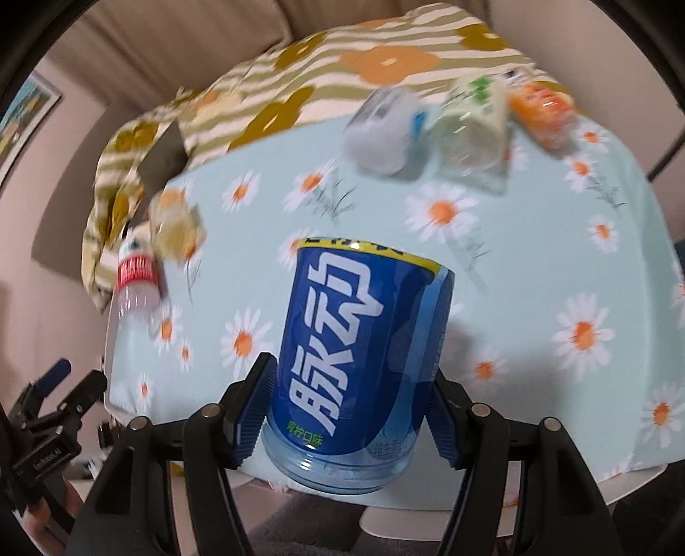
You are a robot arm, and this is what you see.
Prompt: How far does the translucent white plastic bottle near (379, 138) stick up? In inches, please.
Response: Its top is 2.3 inches up.

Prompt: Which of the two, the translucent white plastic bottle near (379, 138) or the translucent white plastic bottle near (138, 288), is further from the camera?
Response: That would be the translucent white plastic bottle near (138, 288).

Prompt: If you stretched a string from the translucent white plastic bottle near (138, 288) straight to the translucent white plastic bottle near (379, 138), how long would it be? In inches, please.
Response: Estimated: 12.1 inches.

